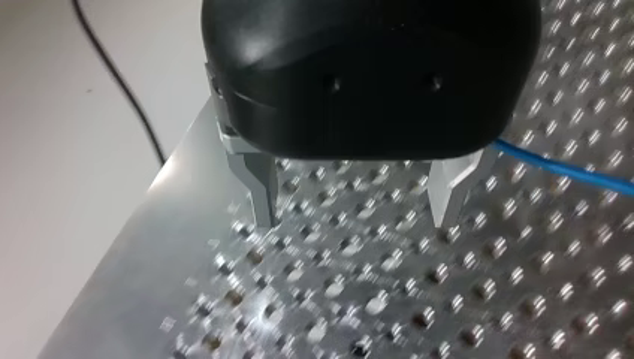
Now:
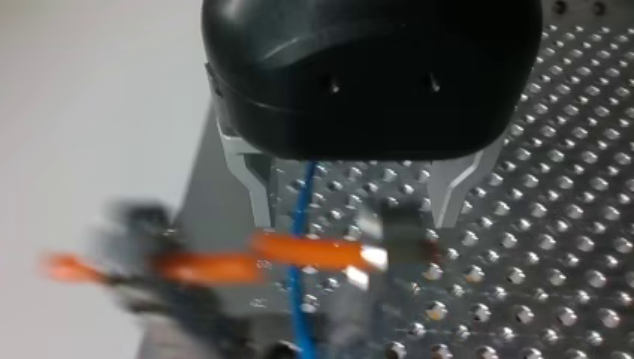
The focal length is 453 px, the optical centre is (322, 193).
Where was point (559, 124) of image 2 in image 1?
out of view
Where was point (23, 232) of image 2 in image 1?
out of view
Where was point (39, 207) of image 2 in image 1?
out of view
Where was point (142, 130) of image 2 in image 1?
out of view
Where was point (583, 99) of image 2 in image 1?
out of view
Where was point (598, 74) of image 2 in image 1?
out of view
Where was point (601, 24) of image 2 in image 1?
out of view
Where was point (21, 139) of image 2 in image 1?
out of view
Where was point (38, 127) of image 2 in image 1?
out of view
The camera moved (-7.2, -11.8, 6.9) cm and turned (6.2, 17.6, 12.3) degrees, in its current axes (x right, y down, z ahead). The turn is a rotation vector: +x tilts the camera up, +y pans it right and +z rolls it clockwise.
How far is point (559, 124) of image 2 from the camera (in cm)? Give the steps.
Same point in image 1: out of view, so can't triangulate
Depth by eye ≈ 28.6 cm
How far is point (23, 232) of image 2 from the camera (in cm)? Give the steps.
Same point in image 1: out of view, so can't triangulate
Depth by eye ≈ 25.5 cm
